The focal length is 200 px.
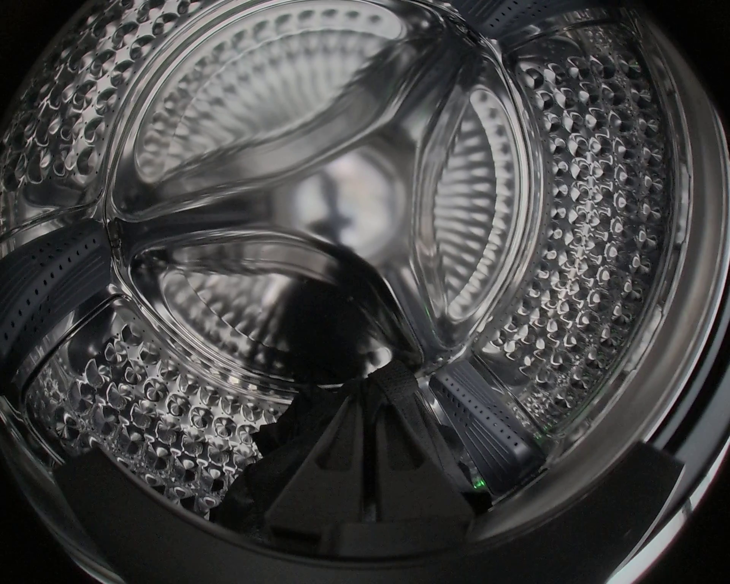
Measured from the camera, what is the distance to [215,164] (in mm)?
108

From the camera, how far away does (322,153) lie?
4.50 inches

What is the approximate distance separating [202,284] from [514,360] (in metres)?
0.363

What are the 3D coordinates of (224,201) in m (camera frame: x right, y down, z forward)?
(-0.106, -0.068, 0.121)

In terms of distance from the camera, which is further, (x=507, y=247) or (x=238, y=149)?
(x=507, y=247)

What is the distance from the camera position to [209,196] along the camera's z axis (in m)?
0.117

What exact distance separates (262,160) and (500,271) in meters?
0.285

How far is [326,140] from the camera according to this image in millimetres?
111

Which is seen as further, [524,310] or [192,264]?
[524,310]

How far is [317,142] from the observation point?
111 mm

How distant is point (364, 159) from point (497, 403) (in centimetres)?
26.4

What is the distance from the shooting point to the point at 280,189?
0.124 meters

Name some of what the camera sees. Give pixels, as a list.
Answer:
- black garment [277, 448]
- drum [593, 229]

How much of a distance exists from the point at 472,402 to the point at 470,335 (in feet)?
0.326

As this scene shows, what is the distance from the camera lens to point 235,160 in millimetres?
109

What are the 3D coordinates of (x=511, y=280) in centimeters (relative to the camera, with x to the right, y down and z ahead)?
(19.6, -1.4, 22.7)

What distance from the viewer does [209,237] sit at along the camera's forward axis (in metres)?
0.134

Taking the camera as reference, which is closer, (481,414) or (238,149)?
(238,149)
